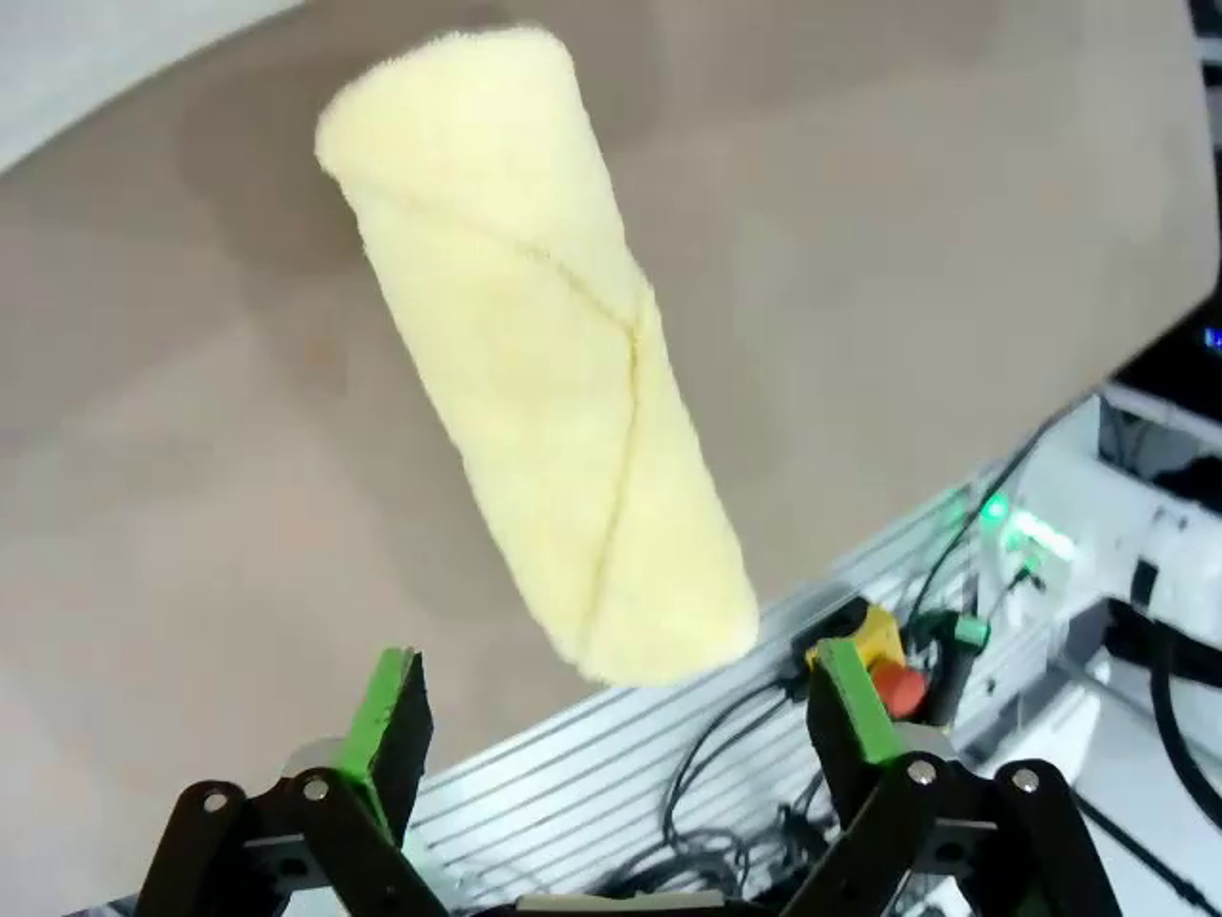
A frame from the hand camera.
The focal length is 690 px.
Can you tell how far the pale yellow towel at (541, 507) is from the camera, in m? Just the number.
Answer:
0.208
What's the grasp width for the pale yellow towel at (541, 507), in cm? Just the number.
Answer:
7.4
